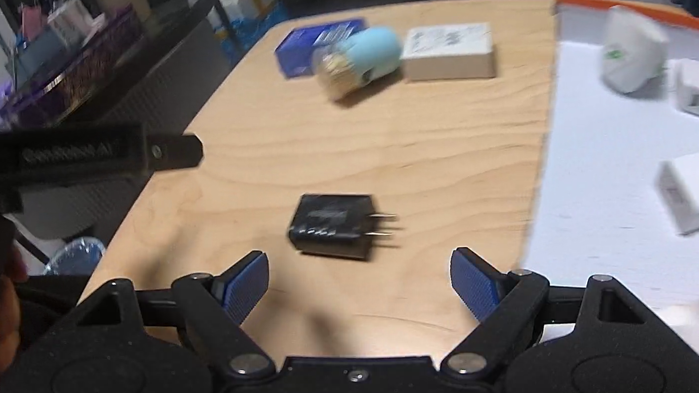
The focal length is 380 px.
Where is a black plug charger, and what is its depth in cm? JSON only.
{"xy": [332, 224], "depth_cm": 20.8}
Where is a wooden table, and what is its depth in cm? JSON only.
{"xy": [406, 156], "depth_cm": 25.9}
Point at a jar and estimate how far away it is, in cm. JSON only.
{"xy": [361, 59], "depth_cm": 30.0}
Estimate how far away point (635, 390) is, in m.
0.040
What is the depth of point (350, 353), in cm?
17.4
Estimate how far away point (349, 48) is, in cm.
29.9
